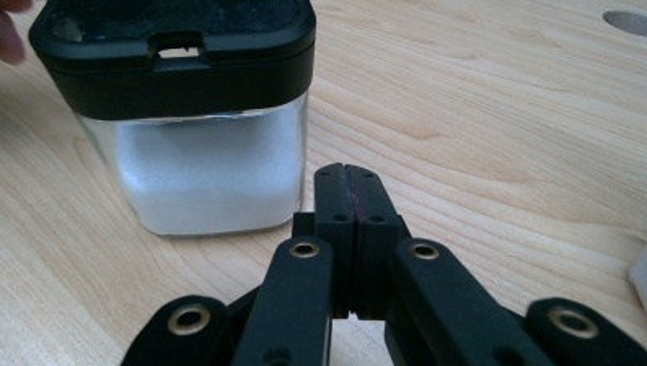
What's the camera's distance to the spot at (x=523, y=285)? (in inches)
Roughly 5.6 in.
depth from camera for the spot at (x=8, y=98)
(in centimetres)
Roughly 19.7 cm.
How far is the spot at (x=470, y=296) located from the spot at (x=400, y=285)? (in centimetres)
Roughly 1.4 cm.
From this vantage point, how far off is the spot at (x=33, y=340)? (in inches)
Roughly 4.6 in.
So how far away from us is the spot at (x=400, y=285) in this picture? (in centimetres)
Roughly 7.1 cm.
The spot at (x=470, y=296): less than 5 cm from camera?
Nope.
